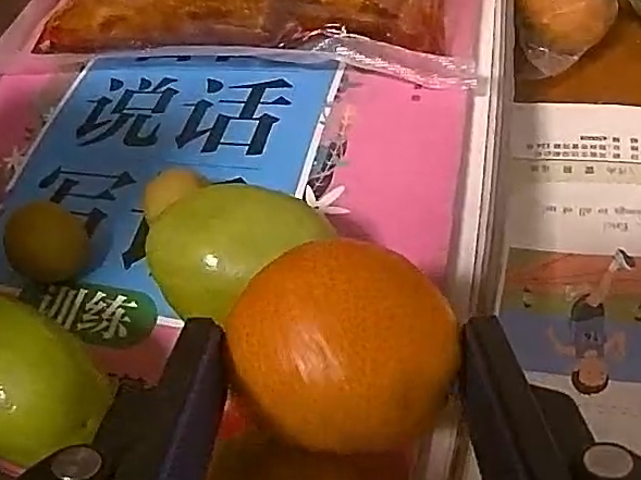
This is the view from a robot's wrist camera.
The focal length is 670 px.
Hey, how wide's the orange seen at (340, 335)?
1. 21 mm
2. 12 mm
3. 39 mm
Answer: 3.
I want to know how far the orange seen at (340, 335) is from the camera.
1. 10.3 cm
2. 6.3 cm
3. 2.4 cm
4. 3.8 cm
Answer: 1.
